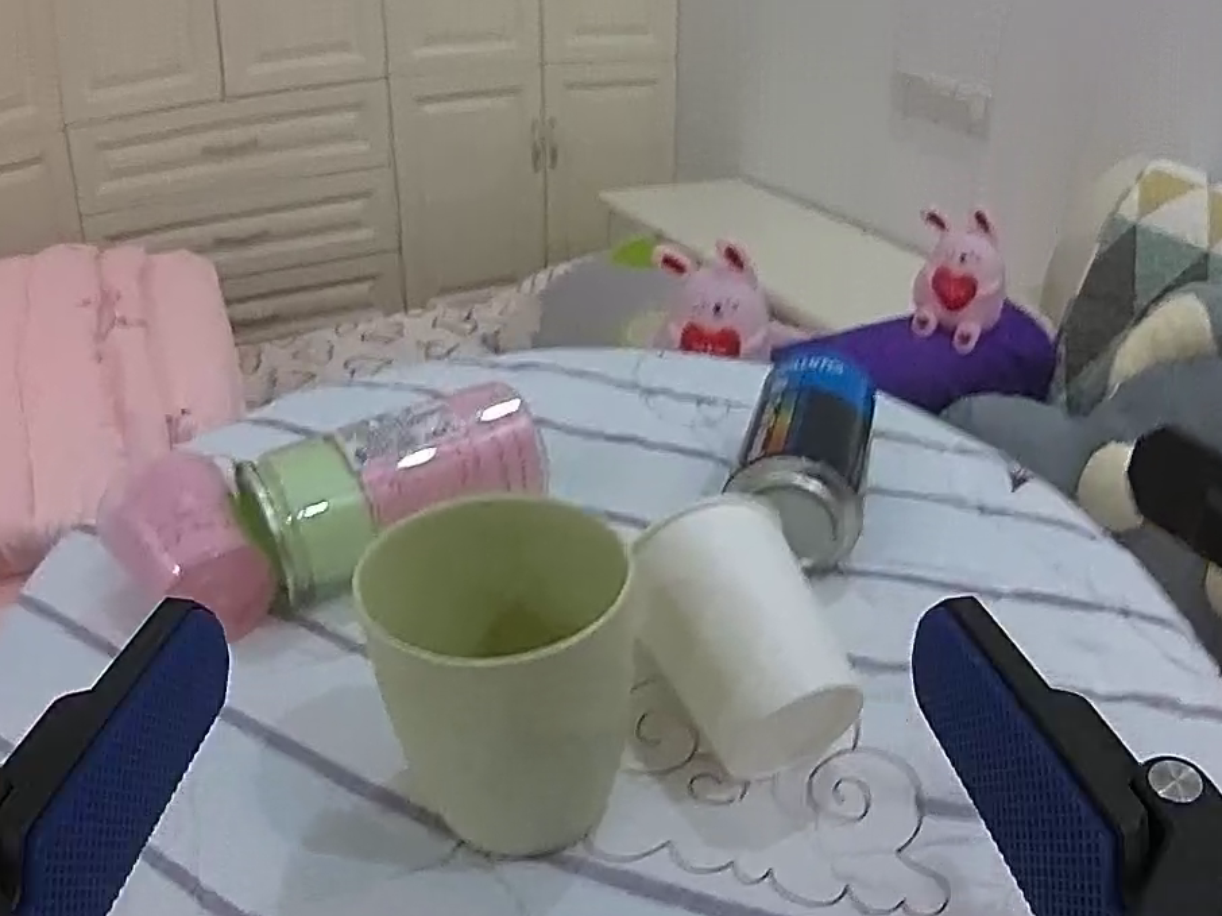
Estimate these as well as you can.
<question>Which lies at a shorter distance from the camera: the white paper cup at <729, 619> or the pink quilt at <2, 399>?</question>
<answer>The white paper cup.</answer>
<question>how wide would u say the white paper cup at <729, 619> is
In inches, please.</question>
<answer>Roughly 2.3 inches.</answer>
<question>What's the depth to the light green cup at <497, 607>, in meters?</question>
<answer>Roughly 0.269 meters.</answer>
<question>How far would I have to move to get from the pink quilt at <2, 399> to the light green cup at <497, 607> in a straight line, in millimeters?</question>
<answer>Roughly 895 millimeters.</answer>
